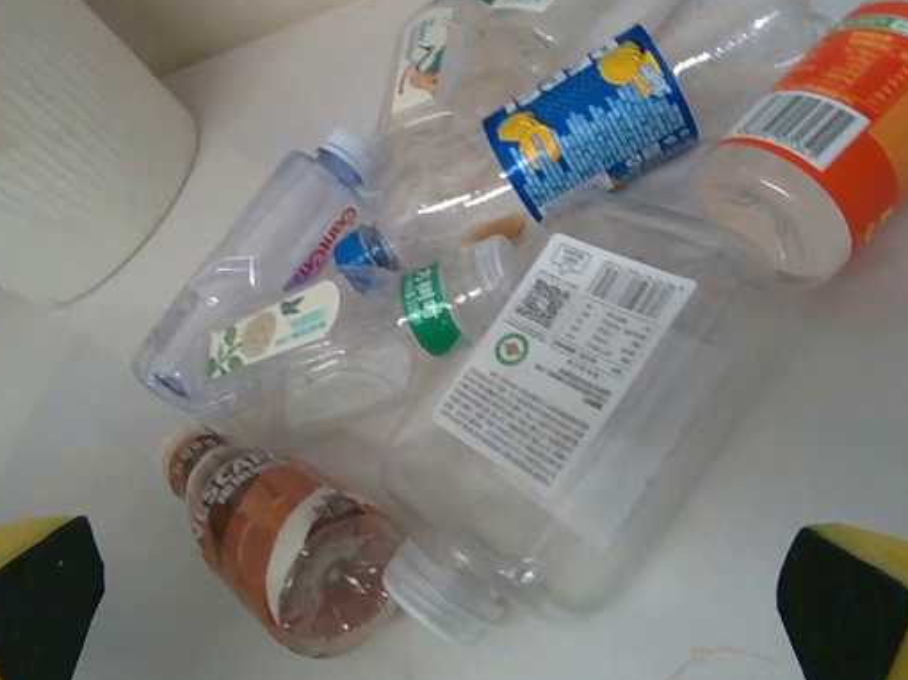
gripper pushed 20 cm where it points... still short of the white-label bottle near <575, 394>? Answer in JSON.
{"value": false}

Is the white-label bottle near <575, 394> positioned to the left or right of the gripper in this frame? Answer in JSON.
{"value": "right"}

